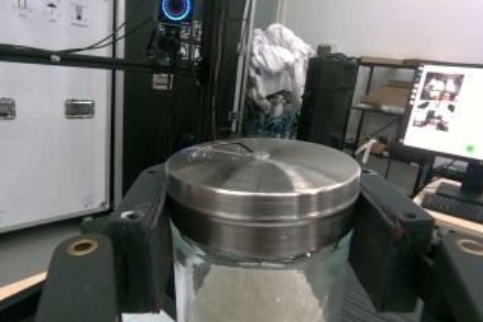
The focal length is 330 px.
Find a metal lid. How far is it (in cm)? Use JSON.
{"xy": [263, 192], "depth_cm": 7.0}
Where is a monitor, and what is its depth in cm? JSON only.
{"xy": [474, 120], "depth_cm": 121.6}
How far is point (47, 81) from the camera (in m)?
1.64
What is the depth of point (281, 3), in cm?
335.0
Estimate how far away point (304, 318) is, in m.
0.08
